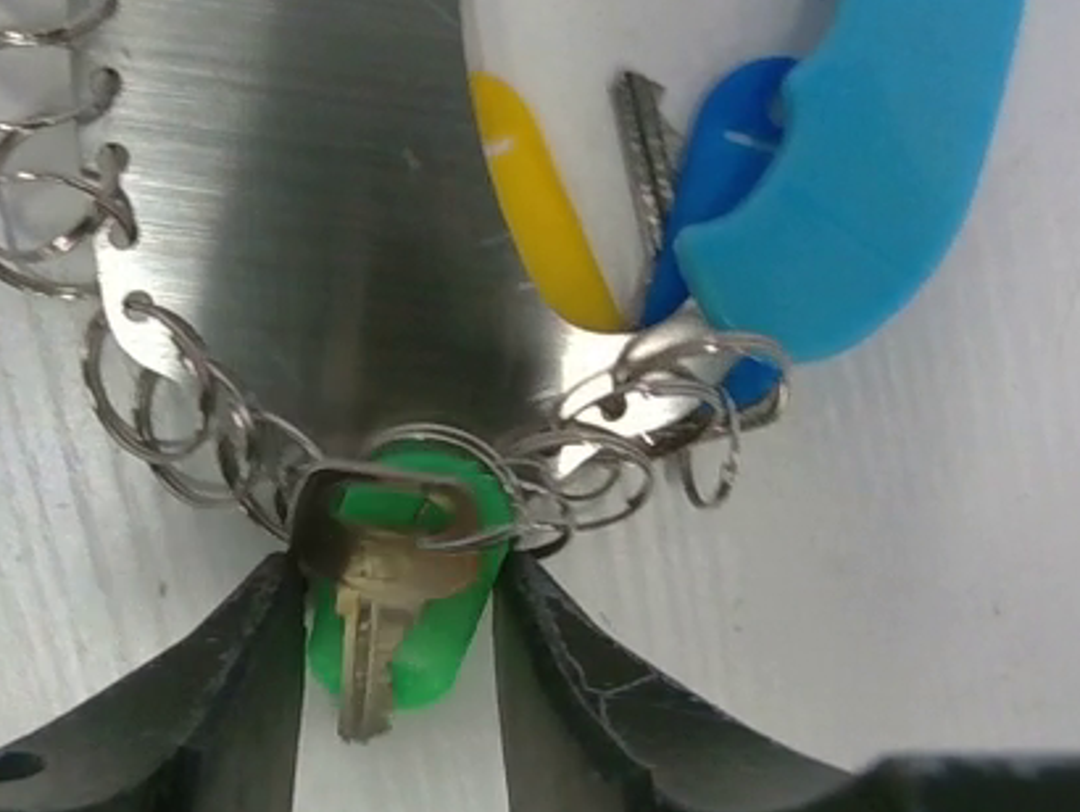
real distance the blue key near 730,122 to the small yellow tag near 541,214	28 millimetres
the small yellow tag length estimate	38 millimetres
the light-blue strap z-depth	133 millimetres
the blue key near 730,122 camera depth	138 millimetres
spatial distance the green key near 443,641 to the light-blue strap near 889,109	91 millimetres
